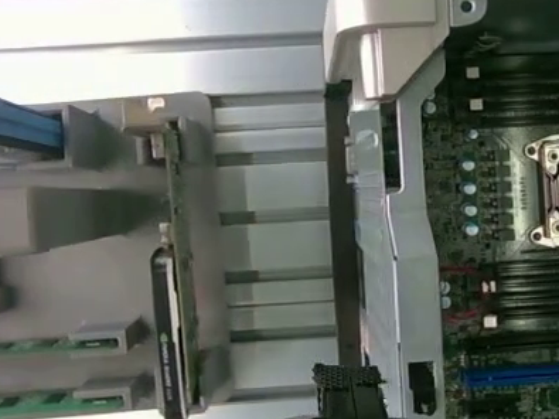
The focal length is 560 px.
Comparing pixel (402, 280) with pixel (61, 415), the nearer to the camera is pixel (402, 280).
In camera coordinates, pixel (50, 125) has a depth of 13.0 inches.
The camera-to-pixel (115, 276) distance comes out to 14.9 inches.
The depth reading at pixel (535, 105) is 13.8 inches.
